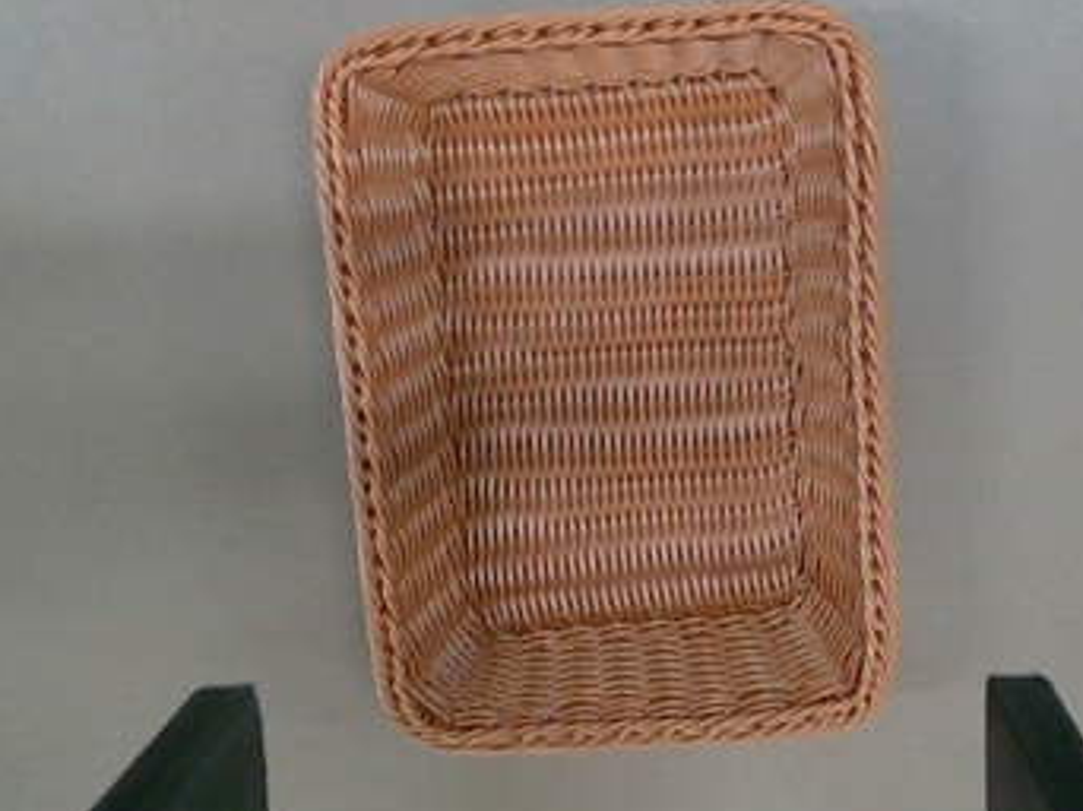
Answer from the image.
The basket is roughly 24.1 centimetres across.
